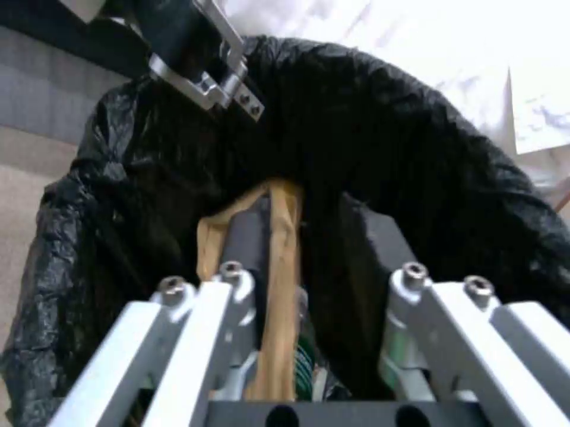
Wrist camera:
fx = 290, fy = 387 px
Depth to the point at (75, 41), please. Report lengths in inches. 20.2 inches.
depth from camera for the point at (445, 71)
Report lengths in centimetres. 59.0 centimetres.
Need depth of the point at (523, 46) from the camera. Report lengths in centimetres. 60.9 centimetres.
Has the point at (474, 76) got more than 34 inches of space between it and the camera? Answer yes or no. No.
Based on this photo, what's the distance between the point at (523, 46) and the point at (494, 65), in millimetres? 68 millimetres.
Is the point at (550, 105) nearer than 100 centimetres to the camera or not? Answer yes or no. Yes.
